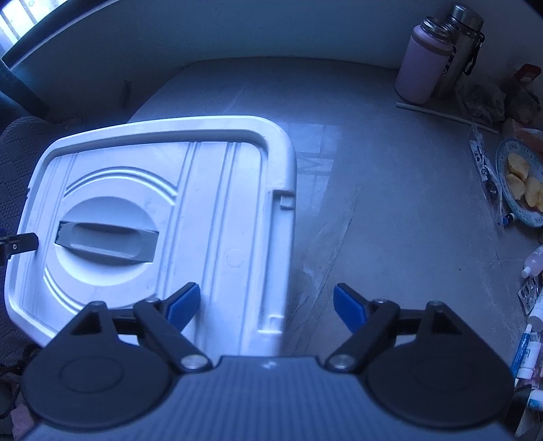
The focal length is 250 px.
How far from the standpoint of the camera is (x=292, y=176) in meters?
0.173

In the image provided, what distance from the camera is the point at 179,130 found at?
0.615ft

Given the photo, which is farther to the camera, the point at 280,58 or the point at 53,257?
the point at 280,58

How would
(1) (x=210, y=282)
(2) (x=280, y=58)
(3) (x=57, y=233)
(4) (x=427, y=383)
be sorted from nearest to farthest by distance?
(4) (x=427, y=383)
(1) (x=210, y=282)
(3) (x=57, y=233)
(2) (x=280, y=58)

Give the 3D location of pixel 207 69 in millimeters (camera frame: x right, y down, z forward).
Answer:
(-148, -367, 495)

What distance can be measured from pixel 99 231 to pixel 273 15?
1.635 ft

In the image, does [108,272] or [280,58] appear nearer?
[108,272]

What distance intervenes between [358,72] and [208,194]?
1.562ft

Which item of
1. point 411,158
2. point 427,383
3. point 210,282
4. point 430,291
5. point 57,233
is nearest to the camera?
point 427,383

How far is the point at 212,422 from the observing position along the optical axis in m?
0.036

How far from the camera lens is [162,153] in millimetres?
190

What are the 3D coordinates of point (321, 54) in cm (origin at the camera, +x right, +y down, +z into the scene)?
(11.2, -38.4, 46.0)

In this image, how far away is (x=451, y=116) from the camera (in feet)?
1.285

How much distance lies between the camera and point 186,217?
0.561ft

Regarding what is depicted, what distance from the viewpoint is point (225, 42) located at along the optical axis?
17.75 inches

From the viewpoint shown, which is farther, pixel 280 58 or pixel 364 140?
pixel 280 58

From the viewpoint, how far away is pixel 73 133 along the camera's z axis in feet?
1.964

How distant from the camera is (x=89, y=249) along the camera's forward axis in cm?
16.7

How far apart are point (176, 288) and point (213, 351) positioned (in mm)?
48

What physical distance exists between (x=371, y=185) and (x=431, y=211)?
0.108 m

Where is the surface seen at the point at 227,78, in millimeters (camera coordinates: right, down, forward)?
(-92, -318, 472)

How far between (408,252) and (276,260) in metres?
0.253
